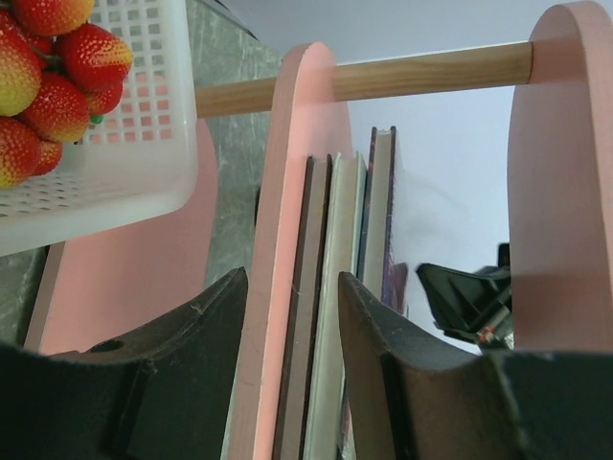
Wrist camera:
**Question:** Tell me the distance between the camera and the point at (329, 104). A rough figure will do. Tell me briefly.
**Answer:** Depth: 31 cm.

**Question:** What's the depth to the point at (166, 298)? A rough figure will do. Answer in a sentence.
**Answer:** I'd estimate 37 cm.

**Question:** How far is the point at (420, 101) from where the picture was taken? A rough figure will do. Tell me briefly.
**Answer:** Estimated at 70 cm.

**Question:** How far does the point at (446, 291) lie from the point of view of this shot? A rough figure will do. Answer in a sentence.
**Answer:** The point at (446, 291) sits about 39 cm away.

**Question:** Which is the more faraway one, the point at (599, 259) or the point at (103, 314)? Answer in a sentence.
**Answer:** The point at (103, 314) is further.

